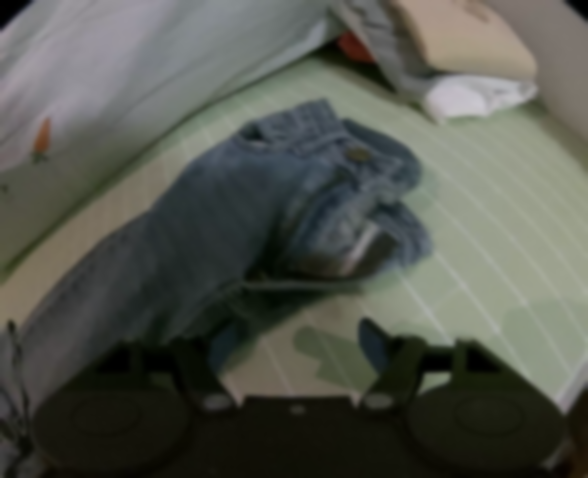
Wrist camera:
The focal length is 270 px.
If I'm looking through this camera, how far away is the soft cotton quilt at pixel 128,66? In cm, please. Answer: 25.3 centimeters
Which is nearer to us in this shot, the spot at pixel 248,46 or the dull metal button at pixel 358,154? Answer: the dull metal button at pixel 358,154
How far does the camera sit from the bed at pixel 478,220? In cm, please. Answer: 20.6 centimeters
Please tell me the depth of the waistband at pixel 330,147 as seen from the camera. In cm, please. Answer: 21.8 centimeters
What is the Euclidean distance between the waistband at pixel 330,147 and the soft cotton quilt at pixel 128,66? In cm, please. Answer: 30.8 centimeters
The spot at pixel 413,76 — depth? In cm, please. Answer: 26.1 centimeters
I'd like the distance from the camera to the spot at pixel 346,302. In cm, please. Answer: 19.6 centimeters
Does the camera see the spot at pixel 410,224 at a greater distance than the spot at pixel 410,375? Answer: yes
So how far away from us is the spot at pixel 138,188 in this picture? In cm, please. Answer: 33.2 centimeters
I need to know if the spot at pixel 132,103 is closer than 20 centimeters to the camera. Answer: no
